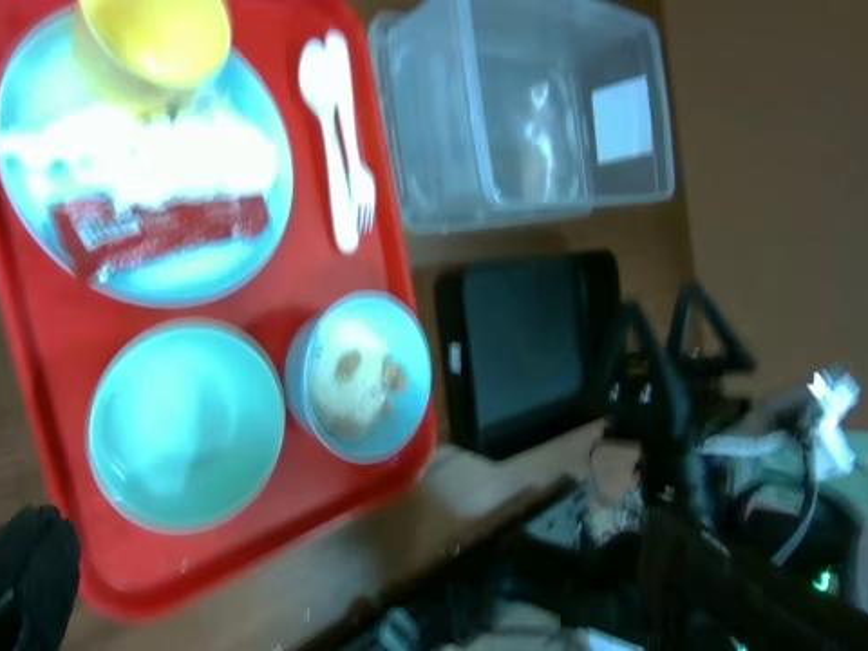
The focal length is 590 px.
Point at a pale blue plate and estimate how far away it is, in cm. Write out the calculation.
Location: (187, 415)
Opposite edges: (186, 320), (186, 532)
Size in the image = 532 - 320 = 212 px
Real size ≈ 12.9 cm
Distance from the camera = focal length * real size / size in the image = 590 * 12.9 / 212 = 35.9 cm
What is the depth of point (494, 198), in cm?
45.7
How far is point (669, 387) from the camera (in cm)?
36.9
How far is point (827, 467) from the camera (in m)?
0.354
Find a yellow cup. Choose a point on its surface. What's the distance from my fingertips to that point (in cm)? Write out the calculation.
Where the fingertips would meet: pixel (352, 533), depth ≈ 9.5 cm
Yellow cup: pixel (150, 44), depth ≈ 30.9 cm
Ahead = object depth - fingertip depth = 30.9 - 9.5 = 21.4 cm
Right of the fingertips ≈ -10.9 cm
Down from the fingertips ≈ -18.3 cm
Straight-line distance = sqrt(ahead^2 + right^2 + down^2) = sqrt(21.4^2 + (-10.9)^2 + (-18.3)^2) = 30.2 cm
